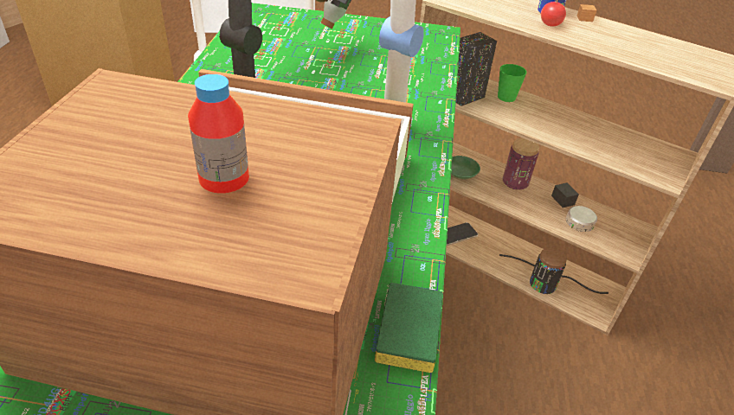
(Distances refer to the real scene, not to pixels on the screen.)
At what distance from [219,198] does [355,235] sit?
0.144 m

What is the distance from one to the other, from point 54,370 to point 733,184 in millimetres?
2602

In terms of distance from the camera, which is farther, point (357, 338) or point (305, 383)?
point (357, 338)

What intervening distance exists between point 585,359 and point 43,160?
5.148 ft

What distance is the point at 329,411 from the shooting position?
58.1cm

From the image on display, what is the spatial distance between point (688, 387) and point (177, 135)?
5.370ft

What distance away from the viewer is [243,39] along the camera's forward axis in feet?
3.373

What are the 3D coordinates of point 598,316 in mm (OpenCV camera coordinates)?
(733, 344, 1835)

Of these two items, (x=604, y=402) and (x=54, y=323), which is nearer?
(x=54, y=323)

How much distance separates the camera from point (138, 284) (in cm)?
51.2

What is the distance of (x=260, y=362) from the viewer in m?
0.551

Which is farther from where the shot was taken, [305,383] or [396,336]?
[396,336]

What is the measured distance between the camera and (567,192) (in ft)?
5.853

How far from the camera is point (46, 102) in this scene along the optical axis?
2587 mm

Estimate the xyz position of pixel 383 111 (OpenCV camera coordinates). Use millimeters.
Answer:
(27, -165, 993)

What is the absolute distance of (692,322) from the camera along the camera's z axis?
1852mm

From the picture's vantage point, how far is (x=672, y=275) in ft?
6.576
